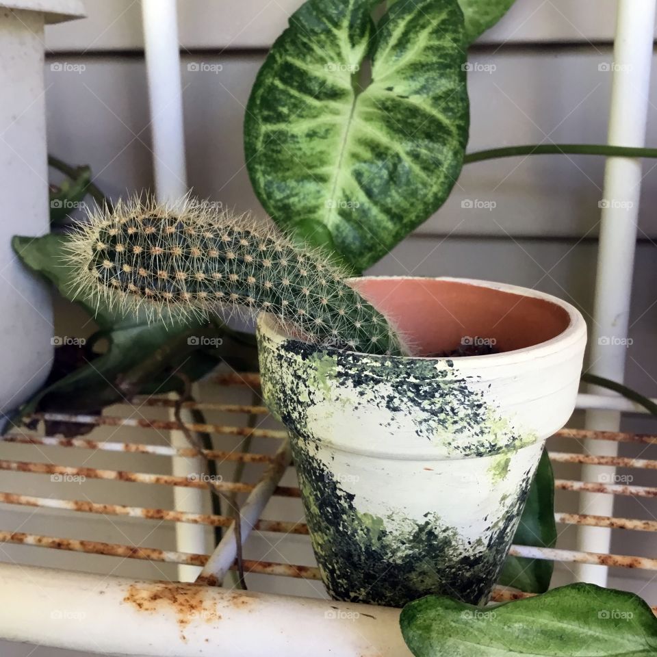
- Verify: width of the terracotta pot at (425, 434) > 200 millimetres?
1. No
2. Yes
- 1.
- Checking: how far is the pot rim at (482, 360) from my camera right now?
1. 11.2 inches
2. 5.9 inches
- 1.
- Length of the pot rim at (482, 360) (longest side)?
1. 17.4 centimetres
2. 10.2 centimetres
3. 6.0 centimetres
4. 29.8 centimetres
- 2.
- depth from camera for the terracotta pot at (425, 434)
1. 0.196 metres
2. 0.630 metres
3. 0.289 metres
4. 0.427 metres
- 3.
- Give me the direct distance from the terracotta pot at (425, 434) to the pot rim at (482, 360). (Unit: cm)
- 3.0 centimetres
